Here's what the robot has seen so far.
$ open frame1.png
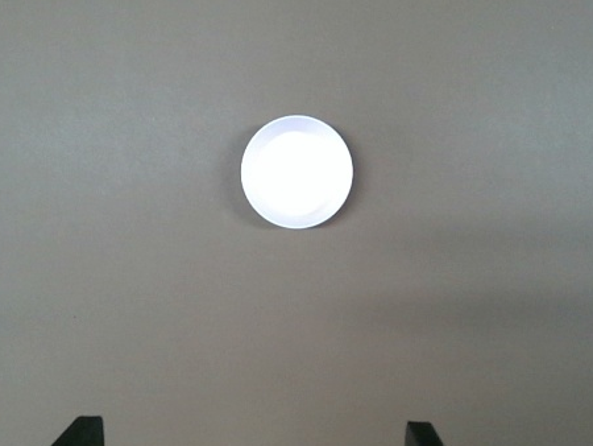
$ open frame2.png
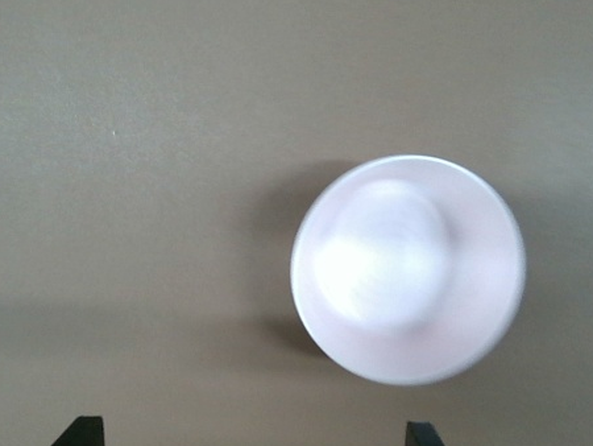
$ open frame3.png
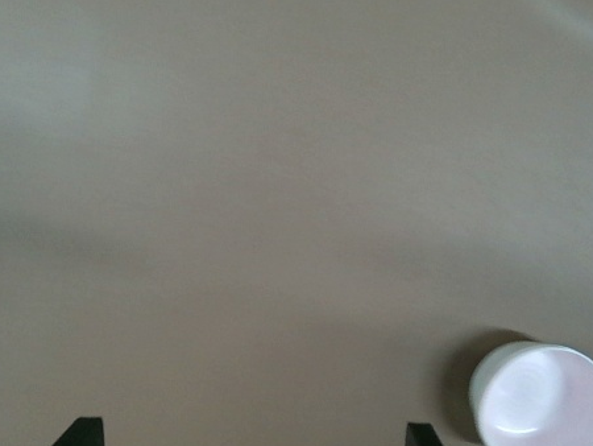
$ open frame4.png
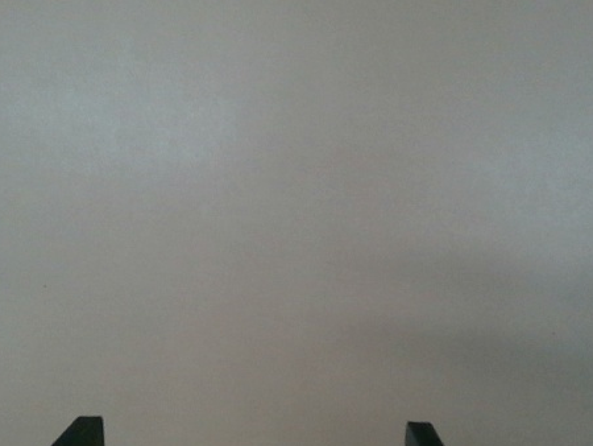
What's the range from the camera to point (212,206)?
24.4 in

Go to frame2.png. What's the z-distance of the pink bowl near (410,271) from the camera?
11.9 in

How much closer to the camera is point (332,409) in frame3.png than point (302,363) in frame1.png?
5.2 in

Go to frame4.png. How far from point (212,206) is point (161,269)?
4.0 in

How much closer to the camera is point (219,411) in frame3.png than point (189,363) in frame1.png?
5.5 in

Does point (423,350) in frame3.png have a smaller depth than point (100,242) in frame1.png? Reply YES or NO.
YES

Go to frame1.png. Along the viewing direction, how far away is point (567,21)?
22.9 in

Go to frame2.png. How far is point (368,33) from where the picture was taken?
11.7 in

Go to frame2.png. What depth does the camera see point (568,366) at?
12.5 in

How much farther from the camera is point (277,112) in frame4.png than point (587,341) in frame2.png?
11.7 in

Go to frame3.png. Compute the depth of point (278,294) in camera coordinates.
18.3 in

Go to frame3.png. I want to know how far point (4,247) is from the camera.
17.7 in

